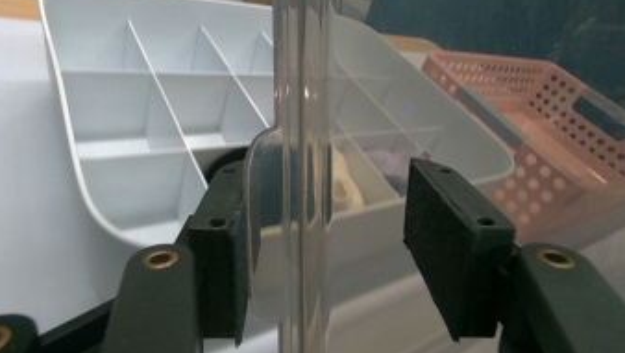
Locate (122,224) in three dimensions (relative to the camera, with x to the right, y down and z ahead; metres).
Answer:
(-0.115, 0.029, 0.238)

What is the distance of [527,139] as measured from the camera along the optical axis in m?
0.189

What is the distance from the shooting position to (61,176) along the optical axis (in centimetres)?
24.9

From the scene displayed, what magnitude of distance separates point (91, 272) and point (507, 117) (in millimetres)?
220

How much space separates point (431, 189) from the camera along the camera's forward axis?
0.296ft

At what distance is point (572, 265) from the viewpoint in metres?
0.067

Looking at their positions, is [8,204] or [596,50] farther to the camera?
[8,204]

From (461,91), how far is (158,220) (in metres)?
0.190

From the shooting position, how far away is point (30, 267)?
0.203 m

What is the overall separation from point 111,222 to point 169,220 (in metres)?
0.034

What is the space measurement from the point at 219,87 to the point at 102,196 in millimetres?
125

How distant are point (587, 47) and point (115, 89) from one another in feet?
0.879

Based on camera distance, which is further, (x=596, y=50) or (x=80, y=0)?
(x=80, y=0)

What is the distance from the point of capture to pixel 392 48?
0.481 feet

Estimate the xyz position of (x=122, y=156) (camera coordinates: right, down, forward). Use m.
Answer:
(-0.101, -0.011, 0.208)

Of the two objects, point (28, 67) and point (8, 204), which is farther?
point (28, 67)

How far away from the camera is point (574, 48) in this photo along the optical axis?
184mm

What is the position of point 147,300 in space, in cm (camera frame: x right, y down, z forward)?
(-2.4, 1.8, 5.8)

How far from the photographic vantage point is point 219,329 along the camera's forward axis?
0.076 metres

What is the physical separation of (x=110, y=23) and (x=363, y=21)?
248mm

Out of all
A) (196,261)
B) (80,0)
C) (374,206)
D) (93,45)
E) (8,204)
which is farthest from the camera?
(93,45)

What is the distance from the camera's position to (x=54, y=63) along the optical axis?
212 millimetres

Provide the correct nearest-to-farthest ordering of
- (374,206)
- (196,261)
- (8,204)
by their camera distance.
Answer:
(196,261)
(374,206)
(8,204)
